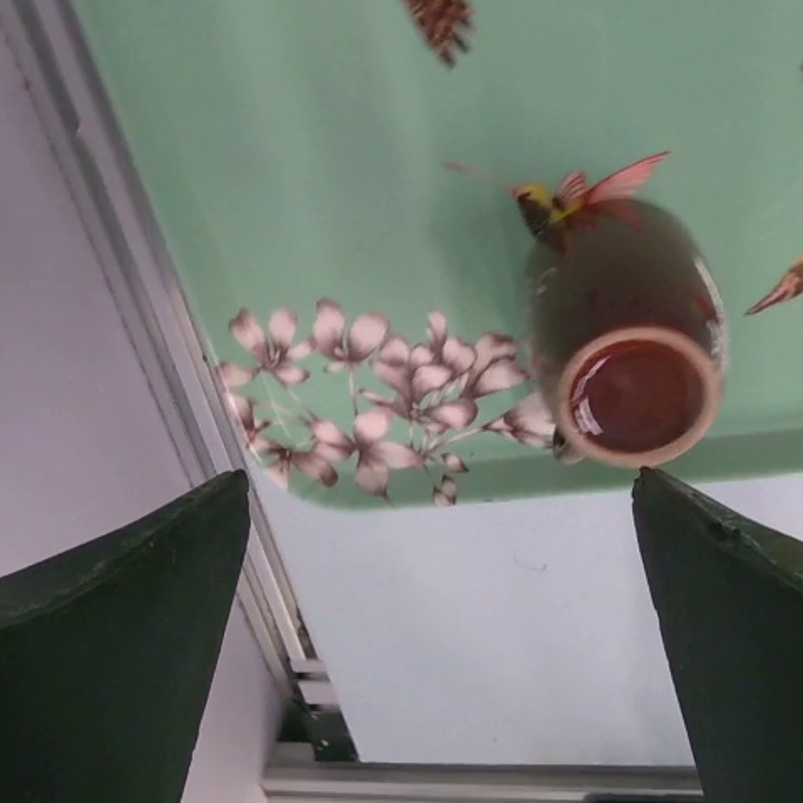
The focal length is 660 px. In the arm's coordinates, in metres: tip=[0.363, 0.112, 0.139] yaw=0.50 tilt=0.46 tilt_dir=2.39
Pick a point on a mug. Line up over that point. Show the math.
Mug: pixel (628, 318)
Going straight down, the gripper lands at: (491, 320)
Offset right in the image ≈ 0.042 m
Offset up in the image ≈ 0.029 m
Image right, in the arm's axes = (cos(yaw), sin(yaw)) = (cos(0.50), sin(0.50)) = (0.878, 0.479)
Image up, in the arm's axes = (-sin(yaw), cos(yaw)) = (-0.479, 0.878)
Move = offset right × image right + offset up × image up = 0.042 × (0.878, 0.479) + 0.029 × (-0.479, 0.878) = (0.023, 0.046) m
New position = tip + move = (0.363, 0.112) + (0.023, 0.046) = (0.386, 0.158) m
Length of the move = √(0.023² + 0.046²) = 0.051 m
Lined up before the move (within 0.02 m)? 0.051 ≥ 0.02, so no
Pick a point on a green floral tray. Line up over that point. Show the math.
Green floral tray: pixel (348, 268)
Going straight down, the gripper lands at: (491, 320)
Offset right in the image ≈ -0.056 m
Offset up in the image ≈ 0.020 m
Image right, in the arm's axes = (cos(yaw), sin(yaw)) = (cos(0.50), sin(0.50)) = (0.878, 0.479)
Image up, in the arm's axes = (-sin(yaw), cos(yaw)) = (-0.479, 0.878)
Move = offset right × image right + offset up × image up = -0.056 × (0.878, 0.479) + 0.020 × (-0.479, 0.878) = (-0.059, -0.009) m
New position = tip + move = (0.363, 0.112) + (-0.059, -0.009) = (0.304, 0.103) m
Length of the move = √((-0.059)² + (-0.009)²) = 0.060 m
Lined up before the move (within 0.02 m)? 0.060 ≥ 0.02, so no
